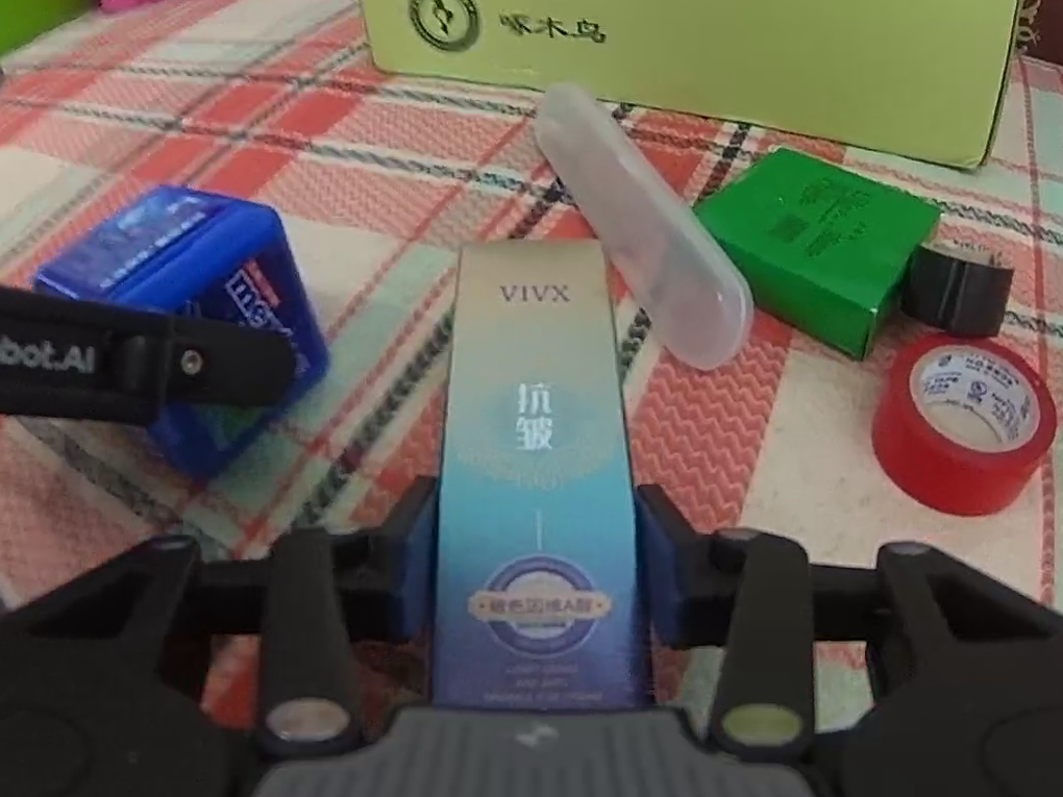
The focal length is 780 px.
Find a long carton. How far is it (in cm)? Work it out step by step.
Position in the image: (538, 458)
Edges: (439, 478), (632, 473)
Size in pixels = √((632 − 439)² + (478 − 473)²) = 193 px
Actual size ≈ 3.4 cm
Depth = focal length × actual size ÷ size in pixels = 780 × 3.4 ÷ 193 = 13.7 cm
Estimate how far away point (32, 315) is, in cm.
9.3
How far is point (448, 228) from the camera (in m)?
0.260
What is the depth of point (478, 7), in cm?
31.3
